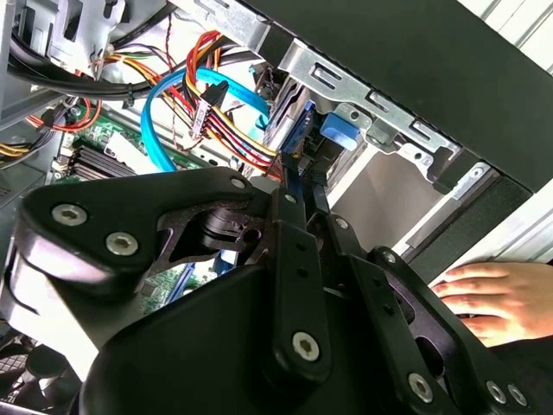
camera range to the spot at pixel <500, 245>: 38 centimetres
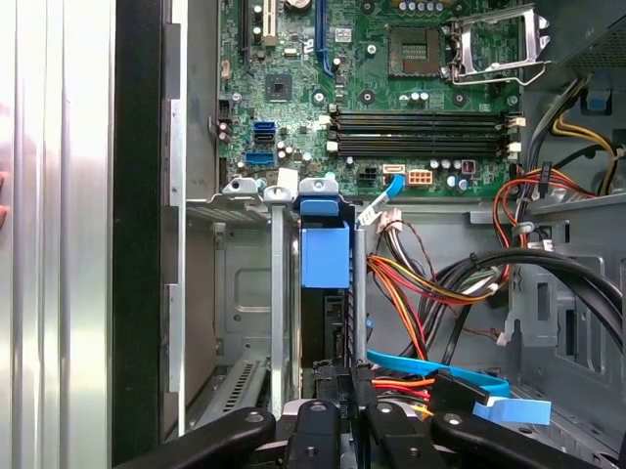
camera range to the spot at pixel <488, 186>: 32 centimetres
